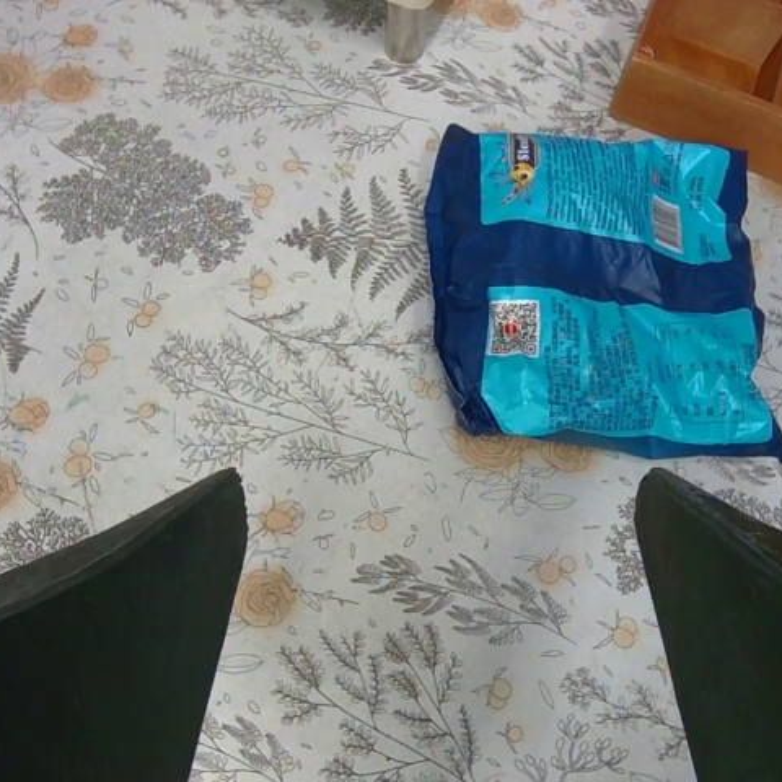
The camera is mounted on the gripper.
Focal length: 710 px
Question: The glossy blue plastic candy bag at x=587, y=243 closer than 10 centimetres to the fingertips? (Y/N)
Answer: N

Question: How far does the TCP still need to travel forward to reach the level of the metal leg in cm? A rough figure will do.
Answer: 38

Question: Say whether the arm needs to shift left or right to align with the metal leg.
Answer: left

